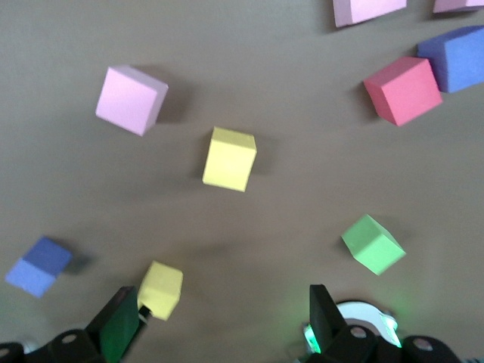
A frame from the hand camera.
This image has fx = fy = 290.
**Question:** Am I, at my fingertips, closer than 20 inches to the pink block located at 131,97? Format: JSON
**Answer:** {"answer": true}

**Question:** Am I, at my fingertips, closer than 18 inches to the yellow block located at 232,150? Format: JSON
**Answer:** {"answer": true}

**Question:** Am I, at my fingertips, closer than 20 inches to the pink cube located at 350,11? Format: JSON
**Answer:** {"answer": true}

